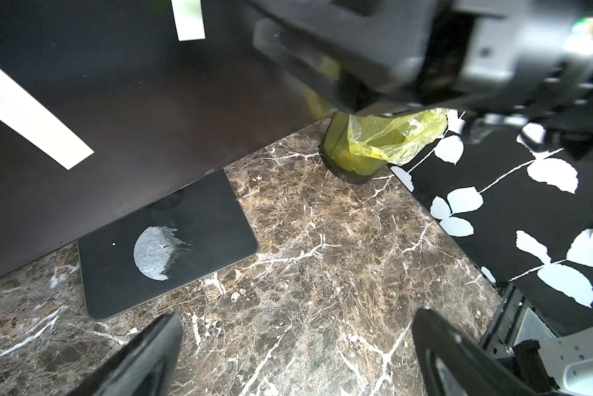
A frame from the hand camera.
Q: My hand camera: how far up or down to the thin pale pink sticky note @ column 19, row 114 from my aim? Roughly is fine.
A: 6 cm up
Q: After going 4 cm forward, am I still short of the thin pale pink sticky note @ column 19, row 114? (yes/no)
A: yes
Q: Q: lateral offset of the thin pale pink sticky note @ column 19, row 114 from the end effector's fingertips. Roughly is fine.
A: 15 cm left
